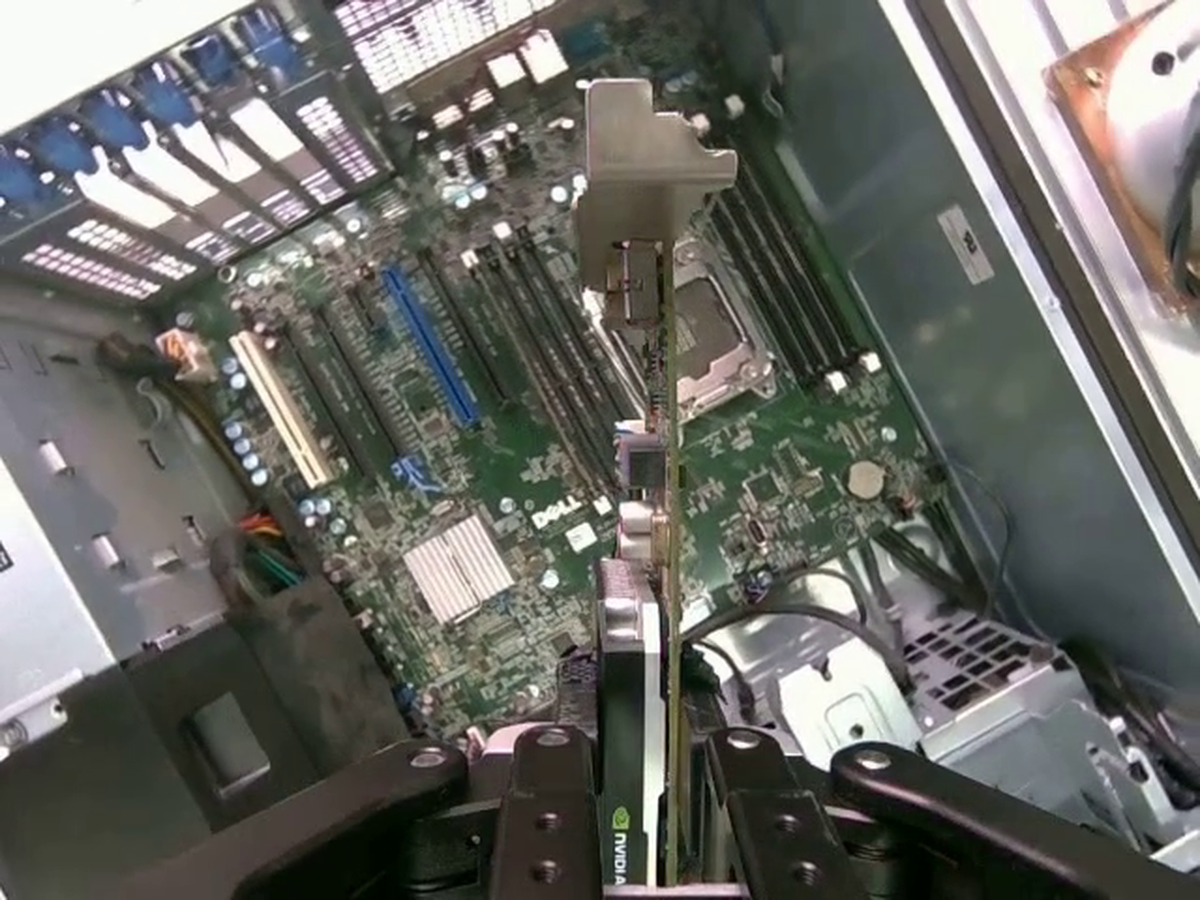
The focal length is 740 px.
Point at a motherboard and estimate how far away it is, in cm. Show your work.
Position in the image: (422, 392)
Edges: (280, 526), (812, 226)
Size in the image = √((812 - 280)² + (526 - 226)²) = 611 px
Physical size ≈ 31.6 cm
Depth = focal length · physical size / size in the image = 740 · 31.6 / 611 = 38.3 cm
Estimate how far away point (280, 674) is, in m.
0.280
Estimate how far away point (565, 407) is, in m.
0.385
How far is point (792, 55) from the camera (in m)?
0.329
